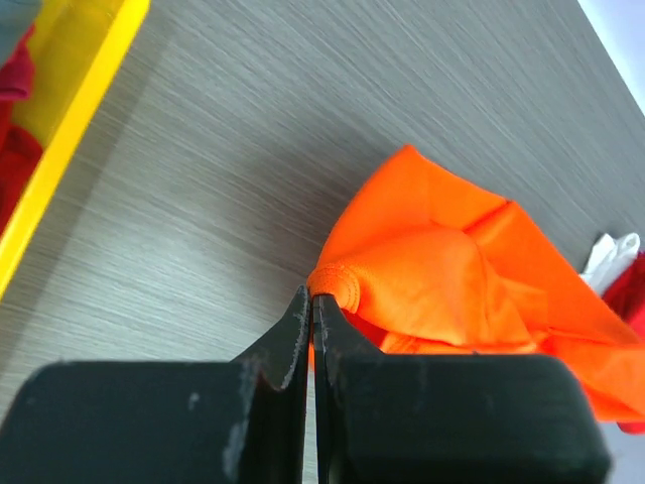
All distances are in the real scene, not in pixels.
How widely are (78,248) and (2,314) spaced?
2.52 inches

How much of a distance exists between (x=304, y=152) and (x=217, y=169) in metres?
0.081

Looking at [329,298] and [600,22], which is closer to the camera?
[329,298]

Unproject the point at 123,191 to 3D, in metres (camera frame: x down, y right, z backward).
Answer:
(-0.039, -0.149, -0.292)

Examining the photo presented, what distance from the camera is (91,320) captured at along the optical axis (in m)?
0.296

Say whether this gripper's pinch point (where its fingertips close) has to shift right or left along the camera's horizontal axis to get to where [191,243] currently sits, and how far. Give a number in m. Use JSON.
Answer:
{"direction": "left", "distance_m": 0.104}

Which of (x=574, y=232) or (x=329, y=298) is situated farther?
(x=574, y=232)

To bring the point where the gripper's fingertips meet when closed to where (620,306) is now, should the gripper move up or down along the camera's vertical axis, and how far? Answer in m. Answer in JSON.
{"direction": "down", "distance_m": 0.070}

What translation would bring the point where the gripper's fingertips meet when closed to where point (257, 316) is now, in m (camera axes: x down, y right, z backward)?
(0.047, -0.057, -0.212)

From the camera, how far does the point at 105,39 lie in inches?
8.61

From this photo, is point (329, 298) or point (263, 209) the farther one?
point (263, 209)

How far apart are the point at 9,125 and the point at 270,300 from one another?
0.229m

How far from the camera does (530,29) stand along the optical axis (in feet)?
1.566

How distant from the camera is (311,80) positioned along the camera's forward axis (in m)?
0.350

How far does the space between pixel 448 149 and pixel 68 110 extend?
363 millimetres

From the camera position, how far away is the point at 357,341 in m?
0.092

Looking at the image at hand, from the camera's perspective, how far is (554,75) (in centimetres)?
51.3

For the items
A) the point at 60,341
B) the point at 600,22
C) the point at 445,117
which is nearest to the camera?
the point at 60,341

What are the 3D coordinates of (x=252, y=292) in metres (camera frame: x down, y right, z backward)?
(0.044, -0.064, -0.355)

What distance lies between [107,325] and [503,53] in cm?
50.0

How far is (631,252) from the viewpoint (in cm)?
59.9

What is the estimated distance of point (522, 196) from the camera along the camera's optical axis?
52.0 cm

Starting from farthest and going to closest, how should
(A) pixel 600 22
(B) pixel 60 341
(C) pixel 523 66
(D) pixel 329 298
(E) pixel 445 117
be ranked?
1. (A) pixel 600 22
2. (C) pixel 523 66
3. (E) pixel 445 117
4. (B) pixel 60 341
5. (D) pixel 329 298

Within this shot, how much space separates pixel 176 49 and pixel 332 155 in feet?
0.507

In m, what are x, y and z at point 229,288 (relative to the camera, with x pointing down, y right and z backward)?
(0.039, -0.082, -0.344)

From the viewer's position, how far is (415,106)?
411 mm

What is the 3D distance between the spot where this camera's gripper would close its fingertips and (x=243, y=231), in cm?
20.6
